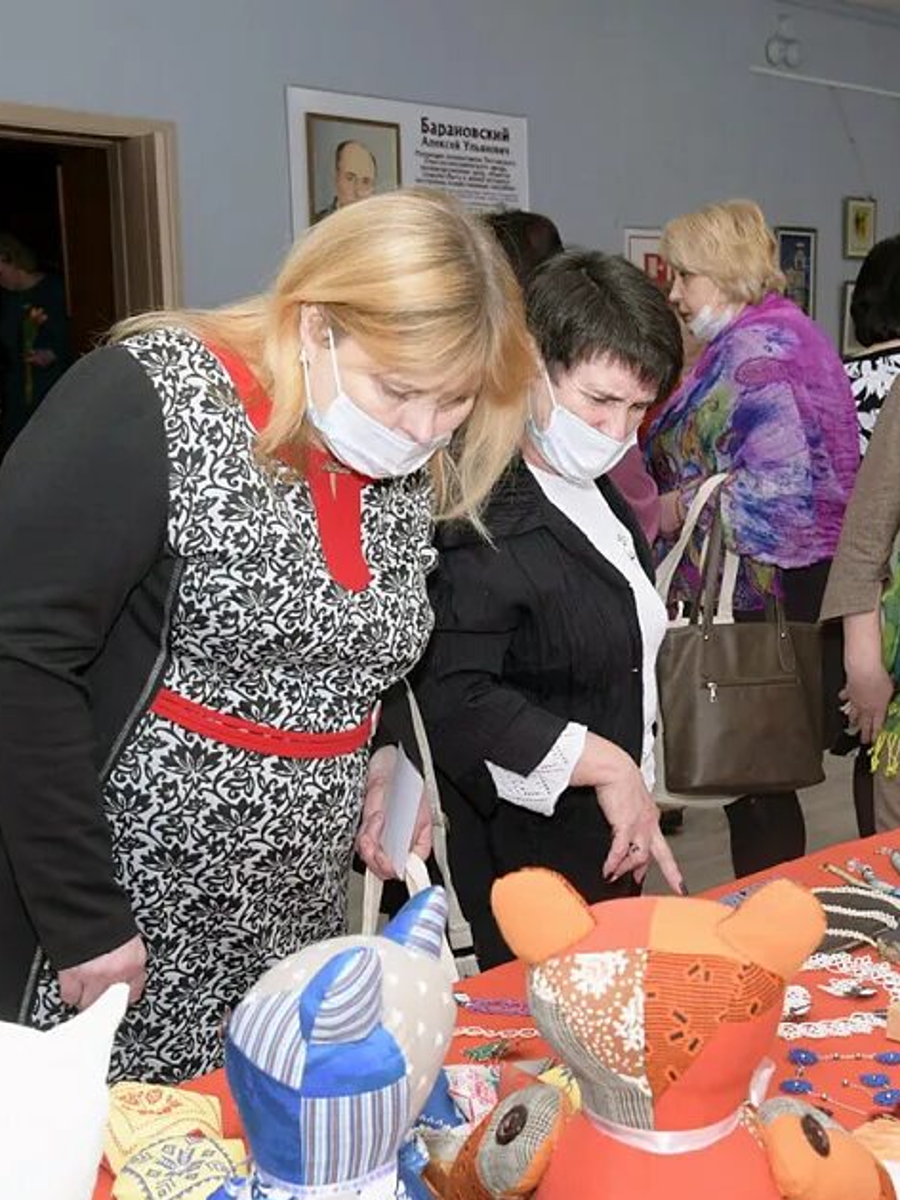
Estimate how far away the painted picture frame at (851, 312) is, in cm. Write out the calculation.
Edge pixels: (846, 280), (852, 355)
Actual size ≈ 37.7 cm
Size in pixels = √((852 − 846)² + (355 − 280)²) = 75 px
Focal length ≈ 1590 px
Distance from the camera = focal length × actual size ÷ size in pixels = 1590 × 37.7 ÷ 75 = 799.2 cm
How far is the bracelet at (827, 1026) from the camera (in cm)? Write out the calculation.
Edge pixels: (779, 1034), (886, 1021)
Actual size ≈ 9.7 cm
Size in pixels = √((886 − 779)² + (1034 − 1021)²) = 108 px
Distance from the camera = focal length × actual size ÷ size in pixels = 1590 × 9.7 ÷ 108 = 142.8 cm
